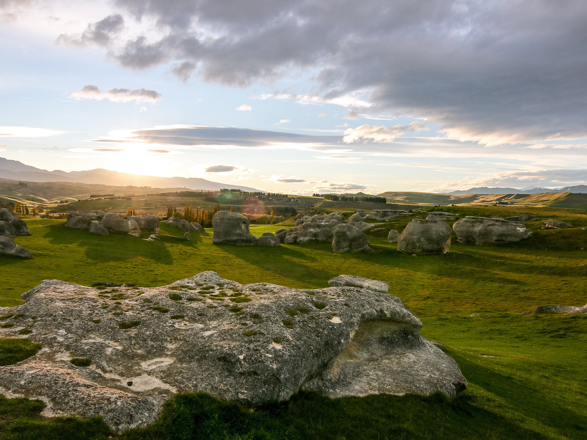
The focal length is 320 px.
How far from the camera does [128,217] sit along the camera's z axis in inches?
2429

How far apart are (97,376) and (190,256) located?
42.8 m

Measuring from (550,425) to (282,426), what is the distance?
37.0 ft

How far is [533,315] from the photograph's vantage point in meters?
30.8

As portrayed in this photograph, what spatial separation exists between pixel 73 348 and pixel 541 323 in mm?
35205

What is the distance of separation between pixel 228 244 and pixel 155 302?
48.2 m

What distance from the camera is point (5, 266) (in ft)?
106

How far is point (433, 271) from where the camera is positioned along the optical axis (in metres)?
49.5

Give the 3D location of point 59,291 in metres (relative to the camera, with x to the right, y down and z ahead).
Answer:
(-11.79, 3.63, 15.77)

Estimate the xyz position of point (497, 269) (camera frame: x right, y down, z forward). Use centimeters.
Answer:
(3074, 752, 4962)

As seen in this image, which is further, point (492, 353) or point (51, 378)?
point (492, 353)

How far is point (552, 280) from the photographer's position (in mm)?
43312

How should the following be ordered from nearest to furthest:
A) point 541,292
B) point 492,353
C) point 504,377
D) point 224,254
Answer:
point 504,377
point 492,353
point 541,292
point 224,254

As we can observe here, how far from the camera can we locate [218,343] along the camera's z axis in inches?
482

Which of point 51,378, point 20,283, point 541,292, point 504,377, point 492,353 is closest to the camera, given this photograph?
point 51,378

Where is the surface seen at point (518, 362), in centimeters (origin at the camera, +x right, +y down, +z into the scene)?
(1376, 880, 2021)

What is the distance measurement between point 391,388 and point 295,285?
26.4 metres

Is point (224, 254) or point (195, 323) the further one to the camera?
point (224, 254)

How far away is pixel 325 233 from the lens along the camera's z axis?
69.1 metres

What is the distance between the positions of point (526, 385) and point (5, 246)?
159ft

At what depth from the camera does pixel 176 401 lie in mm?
9845

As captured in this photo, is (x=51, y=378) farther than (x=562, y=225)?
No

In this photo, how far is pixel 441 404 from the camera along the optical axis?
42.9 feet
